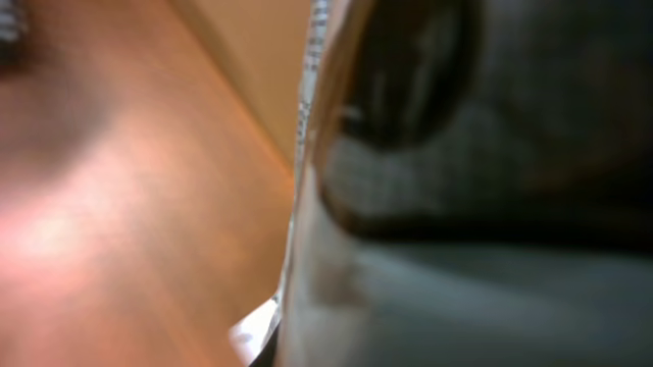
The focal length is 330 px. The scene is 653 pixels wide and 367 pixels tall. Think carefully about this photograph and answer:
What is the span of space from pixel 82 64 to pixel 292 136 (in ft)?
1.026

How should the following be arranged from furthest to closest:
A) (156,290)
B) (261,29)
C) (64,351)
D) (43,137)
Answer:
(261,29) > (43,137) > (156,290) > (64,351)

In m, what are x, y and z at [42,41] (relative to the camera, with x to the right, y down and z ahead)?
(-0.391, -0.196, 0.456)

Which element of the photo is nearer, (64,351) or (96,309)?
(64,351)

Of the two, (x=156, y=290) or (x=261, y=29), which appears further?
(x=261, y=29)

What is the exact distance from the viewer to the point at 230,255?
1.374ft

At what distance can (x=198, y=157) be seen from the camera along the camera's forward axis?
0.470 m

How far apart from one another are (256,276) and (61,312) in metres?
0.198

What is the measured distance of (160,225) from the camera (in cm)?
40.0

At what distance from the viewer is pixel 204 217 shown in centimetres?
42.9

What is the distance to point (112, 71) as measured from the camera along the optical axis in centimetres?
48.0

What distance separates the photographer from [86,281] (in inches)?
13.37

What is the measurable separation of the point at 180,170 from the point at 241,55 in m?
0.208

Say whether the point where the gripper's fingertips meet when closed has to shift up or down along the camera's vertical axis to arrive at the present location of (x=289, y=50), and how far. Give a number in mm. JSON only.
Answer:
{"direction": "up", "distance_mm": 210}

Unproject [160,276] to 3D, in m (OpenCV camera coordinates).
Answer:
(-0.184, 0.107, 0.372)

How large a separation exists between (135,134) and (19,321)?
0.243 m

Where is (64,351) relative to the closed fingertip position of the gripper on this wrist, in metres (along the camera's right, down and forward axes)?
(-0.241, 0.123, 0.211)

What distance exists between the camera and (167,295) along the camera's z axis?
14.40 inches

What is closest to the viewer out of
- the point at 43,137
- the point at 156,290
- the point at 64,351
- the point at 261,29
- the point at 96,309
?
the point at 64,351

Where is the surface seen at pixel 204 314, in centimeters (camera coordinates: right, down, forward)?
(-13.4, 14.9, 37.2)

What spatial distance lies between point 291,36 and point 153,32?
11.15 inches

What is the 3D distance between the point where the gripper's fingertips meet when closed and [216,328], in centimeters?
32.7

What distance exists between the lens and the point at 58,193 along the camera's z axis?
369 millimetres

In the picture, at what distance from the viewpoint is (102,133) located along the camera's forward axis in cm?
42.7

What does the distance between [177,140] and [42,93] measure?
16.9 centimetres

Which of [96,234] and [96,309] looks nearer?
[96,309]
